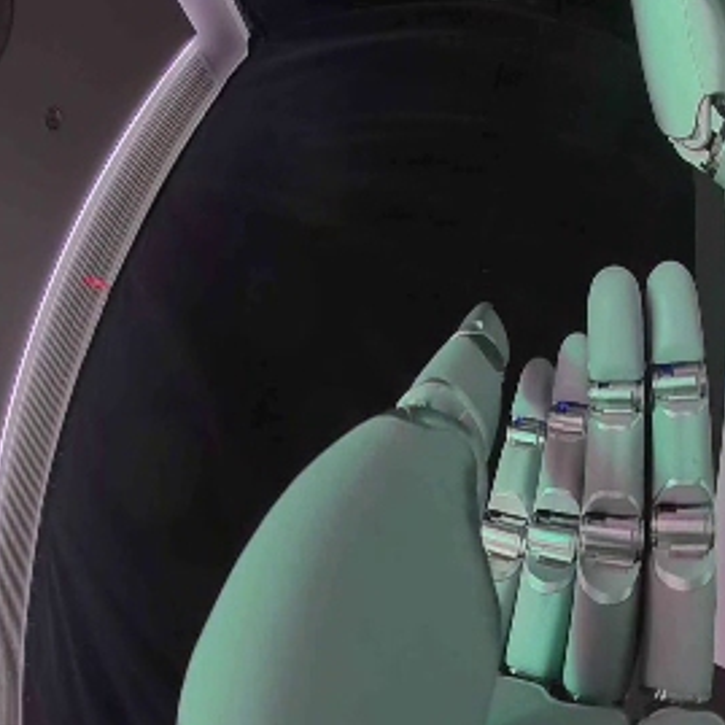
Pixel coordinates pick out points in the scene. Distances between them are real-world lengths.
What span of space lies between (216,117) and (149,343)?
0.690m

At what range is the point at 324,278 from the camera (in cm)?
71.2

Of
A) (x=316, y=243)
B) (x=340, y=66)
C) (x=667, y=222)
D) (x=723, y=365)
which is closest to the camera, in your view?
(x=723, y=365)

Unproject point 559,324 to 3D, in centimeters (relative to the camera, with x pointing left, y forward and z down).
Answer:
(-29.9, 51.7, -5.6)

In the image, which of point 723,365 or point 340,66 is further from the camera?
point 340,66

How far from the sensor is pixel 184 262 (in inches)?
36.71

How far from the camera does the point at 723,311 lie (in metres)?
0.217

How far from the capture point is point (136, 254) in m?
1.086

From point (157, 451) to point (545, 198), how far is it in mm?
883

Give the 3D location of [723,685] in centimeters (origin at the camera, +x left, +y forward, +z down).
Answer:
(-20.2, 10.3, 14.0)

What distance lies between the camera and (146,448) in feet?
2.549

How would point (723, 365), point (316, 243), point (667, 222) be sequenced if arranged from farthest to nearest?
point (316, 243) > point (667, 222) > point (723, 365)

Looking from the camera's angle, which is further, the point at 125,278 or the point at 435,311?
the point at 125,278

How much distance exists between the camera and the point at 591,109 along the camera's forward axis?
0.619 m

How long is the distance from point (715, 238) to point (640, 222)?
30.4 cm

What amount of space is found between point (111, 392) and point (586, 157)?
47.29 inches

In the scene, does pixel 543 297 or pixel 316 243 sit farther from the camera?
pixel 316 243

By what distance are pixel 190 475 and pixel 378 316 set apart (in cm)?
45.0

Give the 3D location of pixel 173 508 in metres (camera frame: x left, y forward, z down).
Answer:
(0.397, 0.691, 0.219)

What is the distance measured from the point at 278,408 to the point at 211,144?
0.851m

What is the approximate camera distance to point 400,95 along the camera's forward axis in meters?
0.820

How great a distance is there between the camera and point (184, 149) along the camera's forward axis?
1.192 m

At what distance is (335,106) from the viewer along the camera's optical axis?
899 mm
